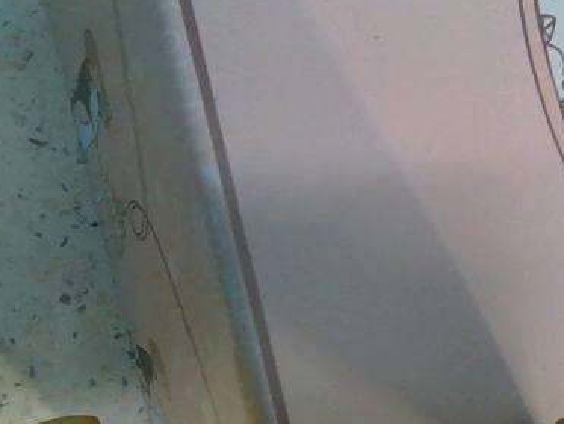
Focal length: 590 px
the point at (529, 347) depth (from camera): 9cm
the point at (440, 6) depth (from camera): 9cm
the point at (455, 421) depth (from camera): 8cm
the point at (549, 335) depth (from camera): 9cm
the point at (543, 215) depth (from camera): 9cm
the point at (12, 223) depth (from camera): 14cm
